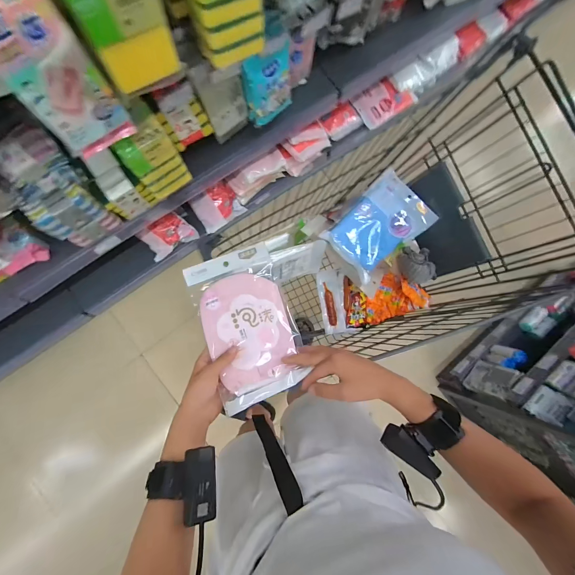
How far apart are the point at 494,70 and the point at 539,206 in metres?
0.278

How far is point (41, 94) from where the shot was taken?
577 mm

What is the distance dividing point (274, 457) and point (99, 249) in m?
0.778

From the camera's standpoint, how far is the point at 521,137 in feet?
1.716

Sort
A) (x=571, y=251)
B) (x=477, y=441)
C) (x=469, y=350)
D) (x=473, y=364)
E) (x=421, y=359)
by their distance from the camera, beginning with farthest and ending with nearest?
(x=421, y=359) → (x=469, y=350) → (x=473, y=364) → (x=571, y=251) → (x=477, y=441)

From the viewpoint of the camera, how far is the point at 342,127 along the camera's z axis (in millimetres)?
1192

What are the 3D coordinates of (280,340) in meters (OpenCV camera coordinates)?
(-0.011, 0.081, 0.413)

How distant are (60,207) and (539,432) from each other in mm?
1520

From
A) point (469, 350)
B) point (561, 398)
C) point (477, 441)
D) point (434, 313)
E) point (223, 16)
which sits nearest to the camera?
point (477, 441)

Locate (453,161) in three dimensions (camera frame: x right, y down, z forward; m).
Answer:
(0.393, -0.299, 0.638)

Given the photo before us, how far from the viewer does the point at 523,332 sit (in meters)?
1.205

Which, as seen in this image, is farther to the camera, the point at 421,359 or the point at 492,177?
the point at 421,359

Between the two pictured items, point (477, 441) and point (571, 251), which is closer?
point (477, 441)

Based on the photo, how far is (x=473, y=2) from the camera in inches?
40.49

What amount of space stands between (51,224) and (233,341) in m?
0.556

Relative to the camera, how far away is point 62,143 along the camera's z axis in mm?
651

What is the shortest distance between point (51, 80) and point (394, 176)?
2.718ft

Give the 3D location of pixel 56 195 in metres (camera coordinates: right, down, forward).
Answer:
(-0.527, -0.210, 0.616)

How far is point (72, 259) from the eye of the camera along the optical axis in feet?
2.574

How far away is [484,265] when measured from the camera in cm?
65.8

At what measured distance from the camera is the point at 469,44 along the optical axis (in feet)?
3.944

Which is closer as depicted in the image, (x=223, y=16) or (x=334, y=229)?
(x=223, y=16)

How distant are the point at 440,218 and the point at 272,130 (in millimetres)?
634
